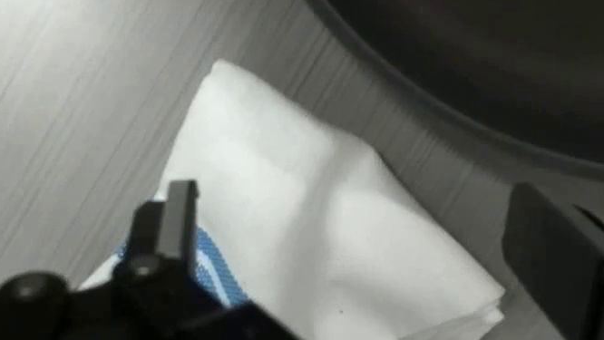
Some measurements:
Question: Estimate depth: the point at (504, 270).
1) 52 centimetres 2) 29 centimetres
Answer: 2)

Question: Of the two, the point at (149, 286) and the cloth at (281, 173), which one is farther back?
1) the point at (149, 286) 2) the cloth at (281, 173)
Answer: 2)

Question: Checking: how far is the point at (578, 22) from my camera right now?
1) 28 centimetres 2) 14 centimetres
Answer: 1)

